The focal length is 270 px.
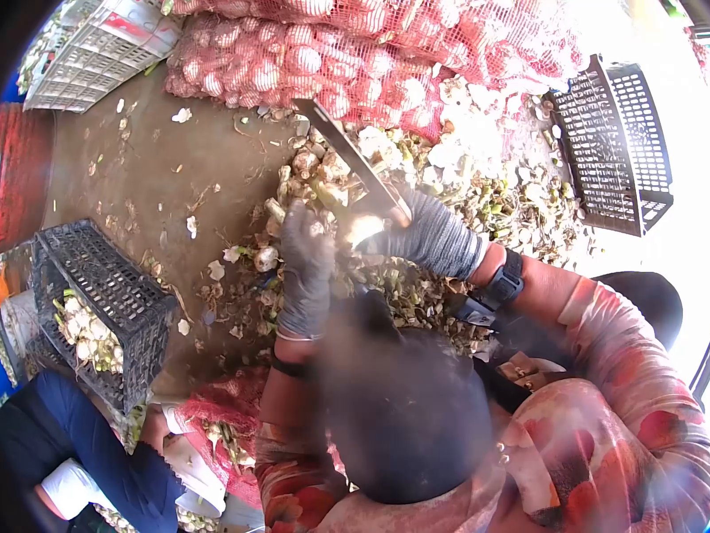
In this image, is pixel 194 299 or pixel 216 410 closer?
pixel 216 410

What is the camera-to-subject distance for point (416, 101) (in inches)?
14.50

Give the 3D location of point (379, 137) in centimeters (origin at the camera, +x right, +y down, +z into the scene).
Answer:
(4.0, -22.6, 44.1)

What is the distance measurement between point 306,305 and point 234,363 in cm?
45.7

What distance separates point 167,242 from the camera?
537 millimetres

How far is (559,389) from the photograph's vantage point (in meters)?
0.171

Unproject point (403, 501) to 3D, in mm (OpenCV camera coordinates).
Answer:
(30, 165, 136)

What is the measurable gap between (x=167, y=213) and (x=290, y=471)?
1.907 ft

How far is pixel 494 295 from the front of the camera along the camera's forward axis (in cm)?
26.7

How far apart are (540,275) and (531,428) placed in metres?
0.159

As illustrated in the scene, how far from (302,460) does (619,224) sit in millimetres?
791

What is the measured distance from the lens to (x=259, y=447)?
0.286 m

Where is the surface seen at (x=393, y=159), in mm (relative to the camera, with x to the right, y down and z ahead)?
(66, -189, 454)

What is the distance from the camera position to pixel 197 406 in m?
0.499

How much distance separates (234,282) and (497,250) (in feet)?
1.674

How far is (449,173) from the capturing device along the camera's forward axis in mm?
478

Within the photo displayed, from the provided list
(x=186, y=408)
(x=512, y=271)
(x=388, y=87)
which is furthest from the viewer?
(x=186, y=408)

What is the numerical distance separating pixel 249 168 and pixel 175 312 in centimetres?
40.2

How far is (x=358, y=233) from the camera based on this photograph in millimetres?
277

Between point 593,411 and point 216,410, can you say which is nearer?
point 593,411

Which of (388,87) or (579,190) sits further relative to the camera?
(579,190)

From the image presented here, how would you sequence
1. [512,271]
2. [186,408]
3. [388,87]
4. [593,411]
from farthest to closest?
1. [186,408]
2. [388,87]
3. [512,271]
4. [593,411]

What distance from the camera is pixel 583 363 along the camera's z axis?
0.698 ft
